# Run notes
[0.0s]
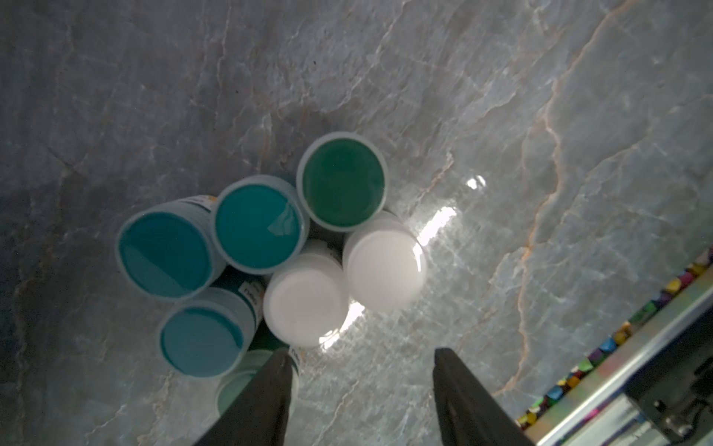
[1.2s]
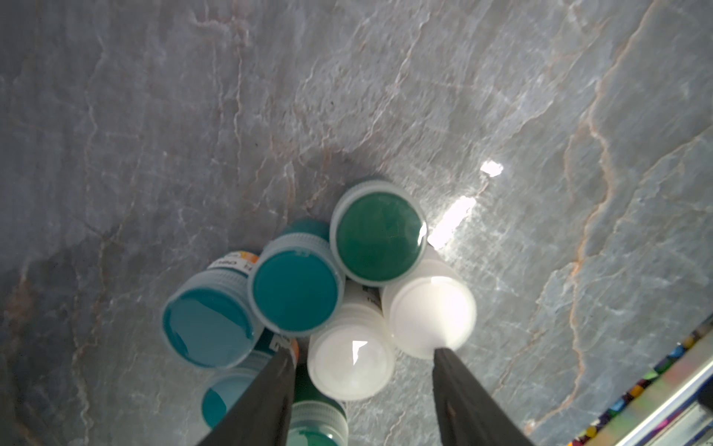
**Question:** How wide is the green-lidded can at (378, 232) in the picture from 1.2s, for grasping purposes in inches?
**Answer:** 1.3 inches

